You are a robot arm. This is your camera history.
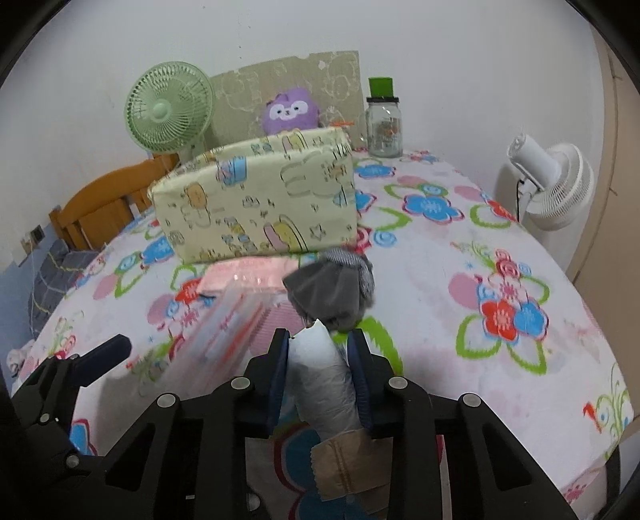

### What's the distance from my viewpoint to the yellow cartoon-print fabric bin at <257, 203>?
Roughly 199 millimeters from the viewpoint.

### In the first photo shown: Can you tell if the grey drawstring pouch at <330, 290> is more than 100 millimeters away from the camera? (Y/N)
Y

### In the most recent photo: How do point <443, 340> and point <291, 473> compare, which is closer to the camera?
The closer one is point <291, 473>.

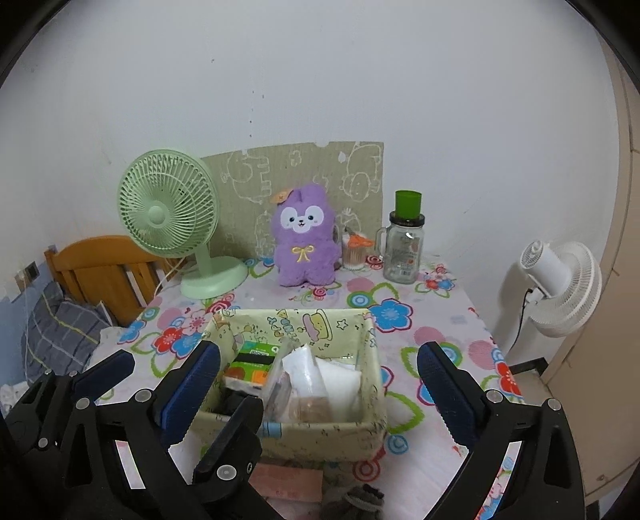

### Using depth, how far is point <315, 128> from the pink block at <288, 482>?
approx 612 millimeters

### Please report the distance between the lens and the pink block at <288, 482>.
Somewhere near 183 millimeters.

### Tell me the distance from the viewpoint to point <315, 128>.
Maybe 480 millimeters.

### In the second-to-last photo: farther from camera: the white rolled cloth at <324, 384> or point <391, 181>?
I think point <391, 181>.

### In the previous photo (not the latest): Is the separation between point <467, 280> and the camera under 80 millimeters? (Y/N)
N

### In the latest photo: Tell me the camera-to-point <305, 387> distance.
229 millimeters from the camera.

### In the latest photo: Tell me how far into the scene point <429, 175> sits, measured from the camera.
About 513 millimeters.

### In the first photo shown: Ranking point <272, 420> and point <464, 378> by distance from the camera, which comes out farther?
My answer is point <464, 378>.

